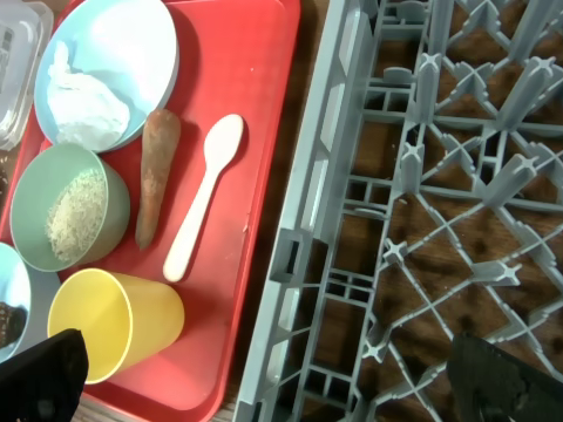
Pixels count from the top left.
the spot at pixel (494, 130) distance from viewpoint:
26 centimetres
the spot at pixel (63, 87) observed depth:
41 centimetres
estimated depth of the spot at pixel (401, 212):
28 centimetres
the spot at pixel (20, 328) depth estimate:
37 centimetres
the spot at pixel (171, 122) depth (from camera):
34 centimetres
the spot at pixel (103, 378) camera range:
24 centimetres
straight-line distance the spot at pixel (63, 87) to the spot at pixel (357, 348):
40 centimetres
